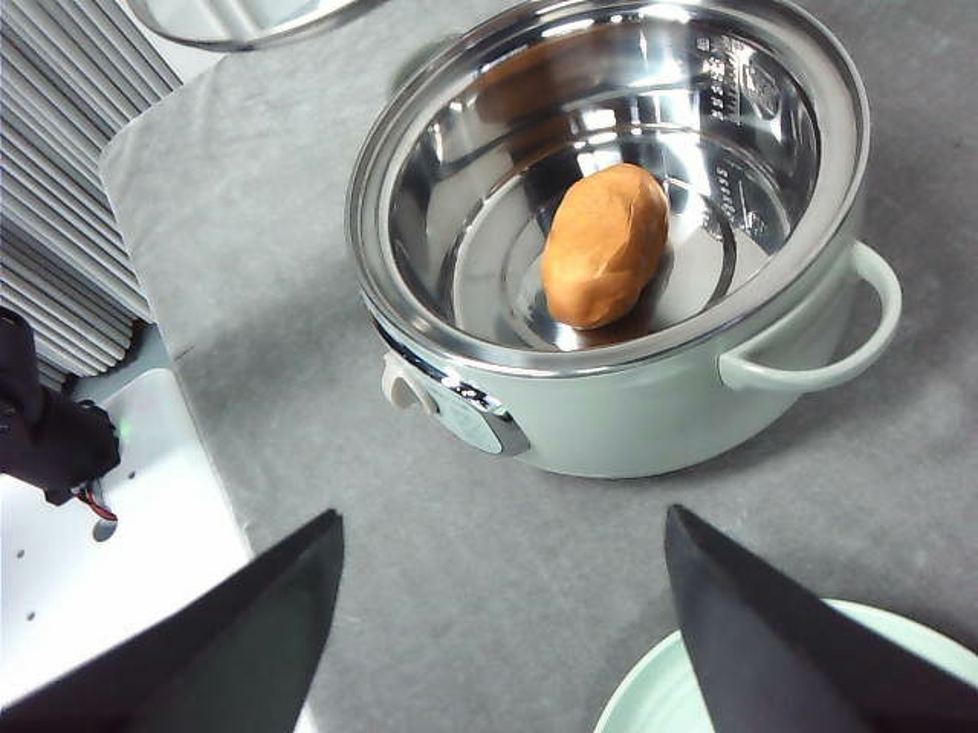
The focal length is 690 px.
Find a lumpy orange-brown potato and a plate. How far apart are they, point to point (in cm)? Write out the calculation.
Lumpy orange-brown potato: pixel (605, 243), depth: about 33.2 cm
Plate: pixel (657, 698), depth: about 31.4 cm
Difference in the image plane: about 21.0 cm
Depth difference = 33.2 - 31.4 = 1.8 cm
Total distance = sqrt(difference in the image plane^2 + depth difference^2) = sqrt(21.0^2 + 1.8^2) = 21.1 cm
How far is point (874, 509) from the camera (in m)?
0.336
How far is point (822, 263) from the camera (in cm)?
26.3
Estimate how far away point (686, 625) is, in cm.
11.3
